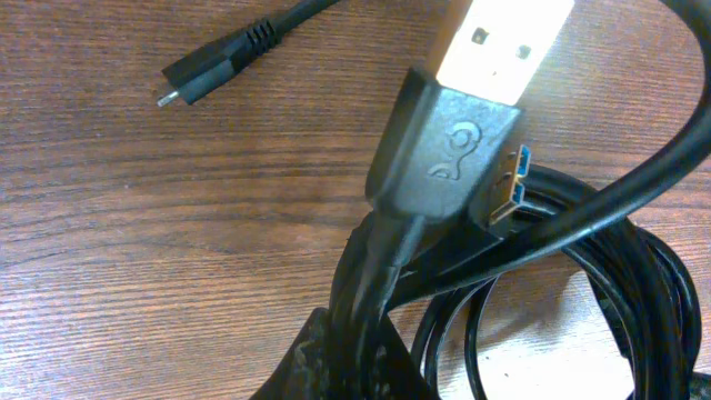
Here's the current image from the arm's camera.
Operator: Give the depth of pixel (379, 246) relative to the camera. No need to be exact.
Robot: ~0.08 m.
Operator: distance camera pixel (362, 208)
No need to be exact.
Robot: ~0.15 m.
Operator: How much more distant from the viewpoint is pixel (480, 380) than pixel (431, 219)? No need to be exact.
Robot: ~0.10 m.
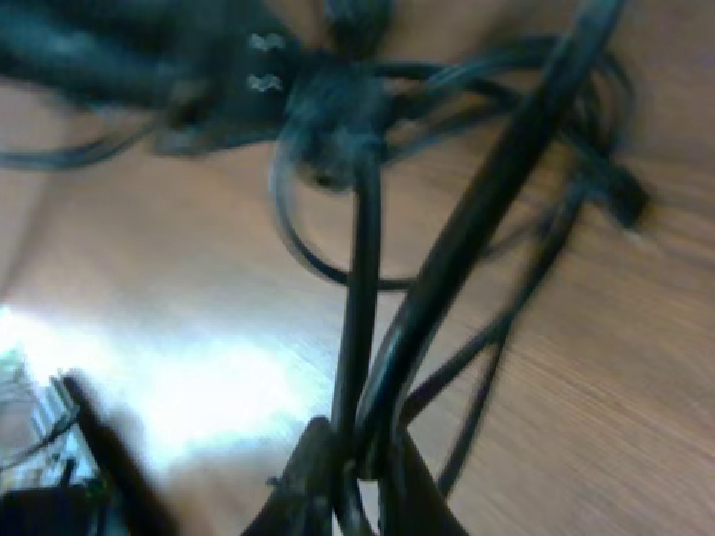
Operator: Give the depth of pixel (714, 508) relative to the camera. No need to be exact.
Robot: ~0.18 m.
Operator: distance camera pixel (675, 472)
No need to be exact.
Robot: ~0.19 m.
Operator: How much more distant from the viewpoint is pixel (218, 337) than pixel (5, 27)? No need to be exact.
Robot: ~0.21 m.
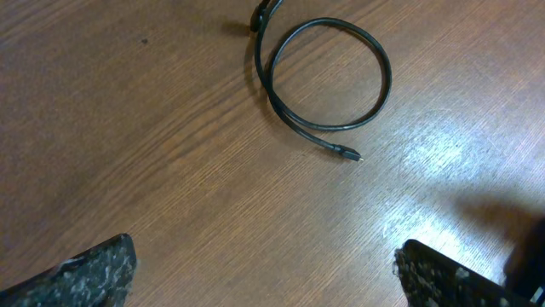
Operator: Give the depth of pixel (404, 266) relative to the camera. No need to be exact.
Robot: ~0.09 m.
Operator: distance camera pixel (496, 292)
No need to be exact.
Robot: ~0.06 m.
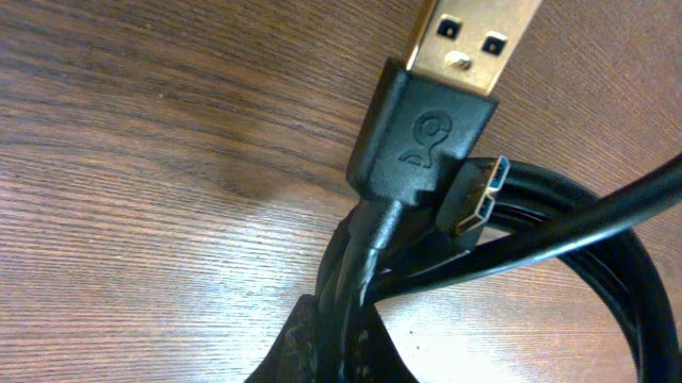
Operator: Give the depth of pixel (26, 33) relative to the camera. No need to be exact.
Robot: ~0.08 m.
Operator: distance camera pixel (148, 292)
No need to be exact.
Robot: ~0.12 m.
